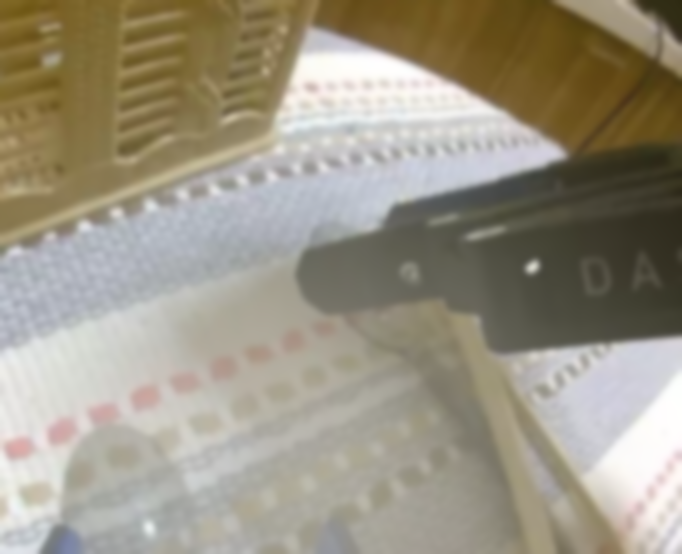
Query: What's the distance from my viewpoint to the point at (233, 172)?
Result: Depth: 0.210 meters.
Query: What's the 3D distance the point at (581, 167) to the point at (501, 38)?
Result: Straight line: 0.508 meters.
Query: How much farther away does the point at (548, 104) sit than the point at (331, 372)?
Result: 0.569 meters.
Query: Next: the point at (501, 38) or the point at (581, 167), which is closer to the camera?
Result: The point at (581, 167) is nearer.
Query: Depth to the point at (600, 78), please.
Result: The point at (600, 78) sits about 0.734 meters away.
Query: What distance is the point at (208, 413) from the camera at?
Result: Approximately 0.147 meters.
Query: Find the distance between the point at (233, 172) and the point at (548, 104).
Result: About 0.682 meters apart.
